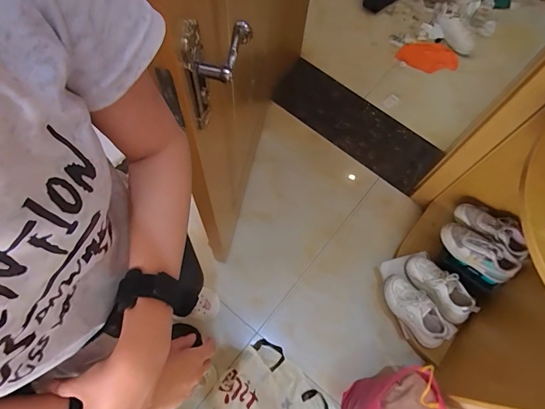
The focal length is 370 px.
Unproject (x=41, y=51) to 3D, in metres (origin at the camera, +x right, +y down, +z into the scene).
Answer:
(-0.126, -0.083, 0.202)

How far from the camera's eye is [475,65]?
65.07 inches

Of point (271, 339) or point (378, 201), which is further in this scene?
point (378, 201)

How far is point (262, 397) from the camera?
1.093 metres

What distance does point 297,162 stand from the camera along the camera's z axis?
1.454 m

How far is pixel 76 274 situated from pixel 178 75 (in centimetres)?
27.3

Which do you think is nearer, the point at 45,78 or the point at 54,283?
the point at 45,78

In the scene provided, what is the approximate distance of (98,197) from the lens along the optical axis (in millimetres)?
261

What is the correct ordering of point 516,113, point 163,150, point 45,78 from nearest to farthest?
point 45,78
point 163,150
point 516,113

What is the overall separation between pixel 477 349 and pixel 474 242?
0.328 metres

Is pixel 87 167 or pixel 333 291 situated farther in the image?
pixel 333 291

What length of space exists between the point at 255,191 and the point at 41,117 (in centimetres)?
125.7

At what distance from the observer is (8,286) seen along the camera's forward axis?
0.222 m

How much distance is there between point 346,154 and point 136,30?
1.288 metres

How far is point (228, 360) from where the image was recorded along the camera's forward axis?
1.180 meters

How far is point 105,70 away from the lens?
0.260 meters

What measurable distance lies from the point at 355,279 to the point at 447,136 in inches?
27.08

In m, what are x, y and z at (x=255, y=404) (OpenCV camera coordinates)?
(-0.045, 0.549, 1.016)

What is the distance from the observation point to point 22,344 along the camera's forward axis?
26.3 cm

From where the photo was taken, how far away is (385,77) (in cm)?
159.4

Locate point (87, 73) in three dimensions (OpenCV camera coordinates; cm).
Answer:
(-12.6, -9.0, 25.3)

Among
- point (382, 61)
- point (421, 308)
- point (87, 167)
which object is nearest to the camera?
point (87, 167)

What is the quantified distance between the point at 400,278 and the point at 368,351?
0.286 metres
